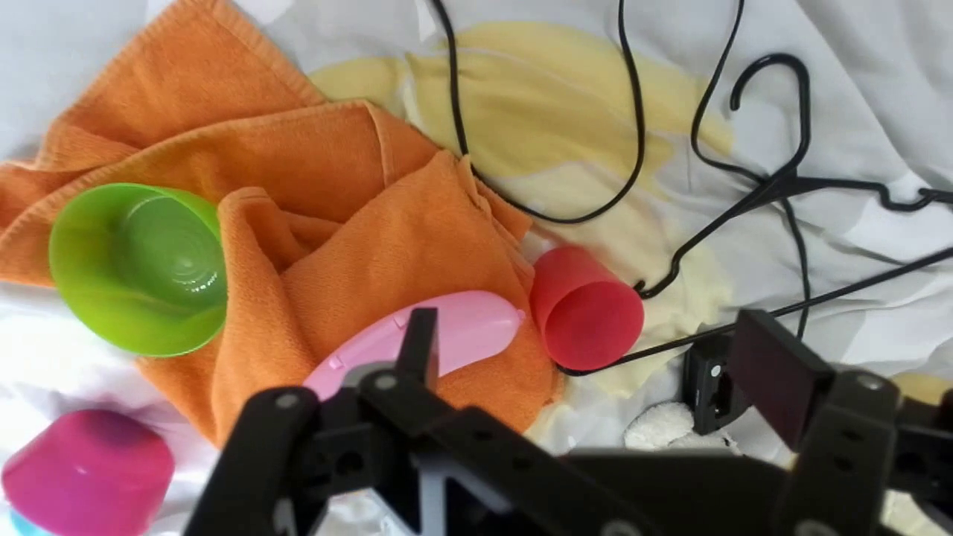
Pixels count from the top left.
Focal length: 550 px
1. How far back from the lens is the pink cup at [587, 306]? In centimeters, please.
39.4
2. Verify: width of the pink cup at [587, 306] > 6.5 centimetres?
yes
